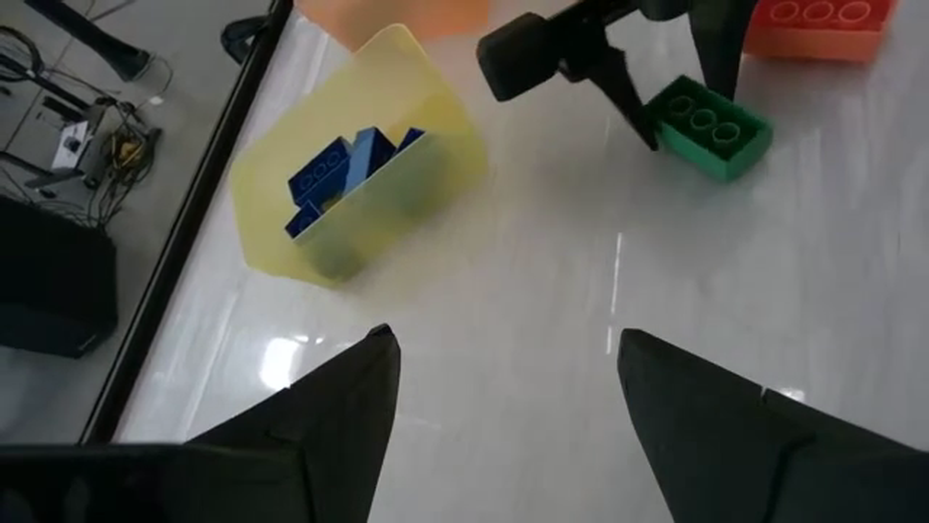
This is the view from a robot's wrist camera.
From the viewpoint of this photo, the green block at (711,131) is 254 mm away.
From one end to the other, the green block at (711,131) is roughly 67 mm.
